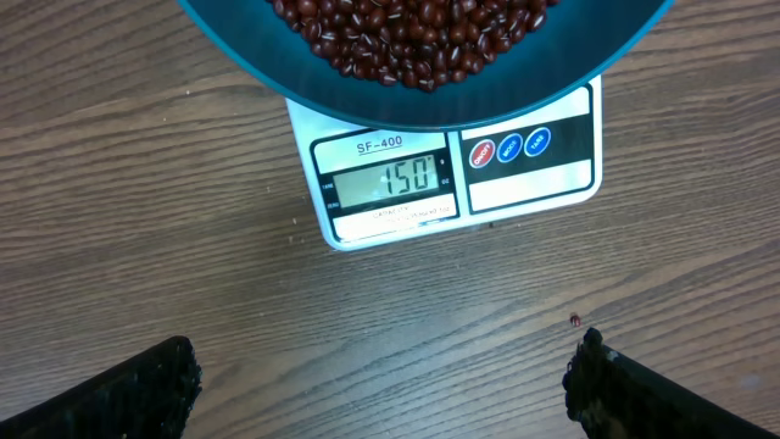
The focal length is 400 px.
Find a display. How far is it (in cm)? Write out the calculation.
Position in the image: (405, 177)
Edge pixels: (337, 191), (436, 171)
Apparent size = √((436 - 337)² + (191 - 171)²) = 101 px
Real size ≈ 5.2 cm
Depth = focal length · real size / apparent size = 400 · 5.2 / 101 = 20.6 cm
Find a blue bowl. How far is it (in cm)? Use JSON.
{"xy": [591, 31], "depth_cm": 13.3}
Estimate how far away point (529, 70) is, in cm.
14.4
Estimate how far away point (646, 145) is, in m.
0.223
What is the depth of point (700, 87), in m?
0.216
